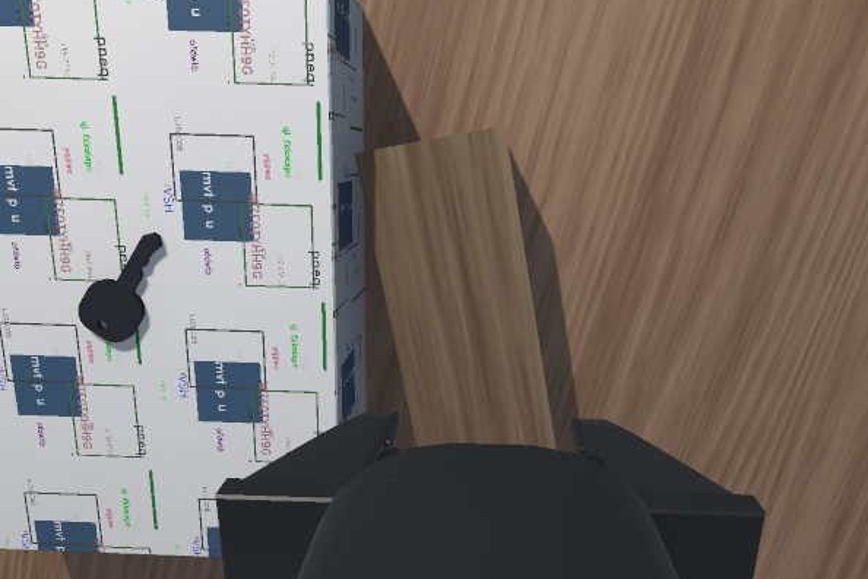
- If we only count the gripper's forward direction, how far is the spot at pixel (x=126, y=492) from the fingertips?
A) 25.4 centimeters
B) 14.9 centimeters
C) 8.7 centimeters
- C) 8.7 centimeters
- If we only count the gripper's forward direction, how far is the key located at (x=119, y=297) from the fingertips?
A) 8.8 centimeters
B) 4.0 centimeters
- A) 8.8 centimeters
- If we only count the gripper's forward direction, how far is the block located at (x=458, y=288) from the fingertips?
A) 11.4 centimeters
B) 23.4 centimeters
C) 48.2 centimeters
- A) 11.4 centimeters
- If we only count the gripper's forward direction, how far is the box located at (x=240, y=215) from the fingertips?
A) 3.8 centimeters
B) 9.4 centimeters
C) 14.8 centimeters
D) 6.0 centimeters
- B) 9.4 centimeters
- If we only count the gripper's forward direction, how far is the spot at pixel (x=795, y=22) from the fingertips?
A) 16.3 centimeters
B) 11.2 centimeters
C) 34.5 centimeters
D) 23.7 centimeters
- A) 16.3 centimeters
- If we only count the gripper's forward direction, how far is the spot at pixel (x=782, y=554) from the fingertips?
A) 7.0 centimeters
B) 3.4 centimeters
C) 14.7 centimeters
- C) 14.7 centimeters
